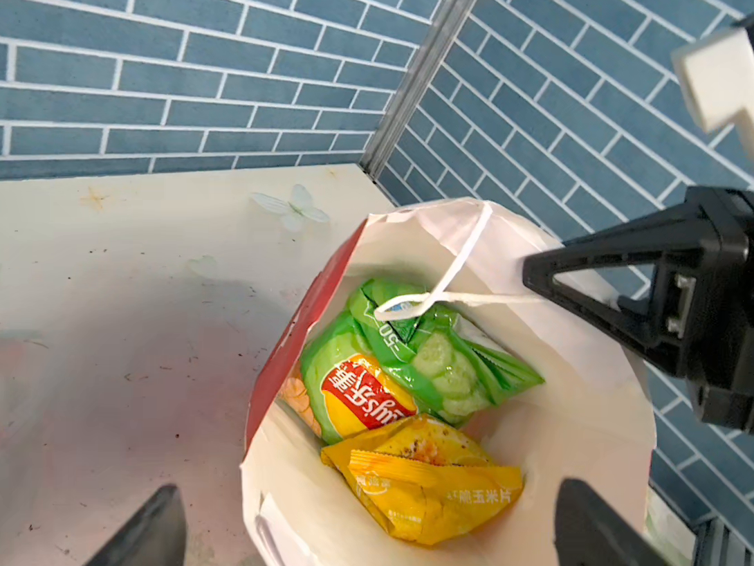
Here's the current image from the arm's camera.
Compared to the yellow packet located at column 425, row 481, which way vertically is the large glossy green chip packet located at column 383, row 371 in the image, down or up?
1) up 2) down
Answer:
1)
I need to know whether the yellow packet located at column 425, row 481 is too wide for fingers that open to 20 cm. Is it?
1) No 2) Yes
Answer:
1)
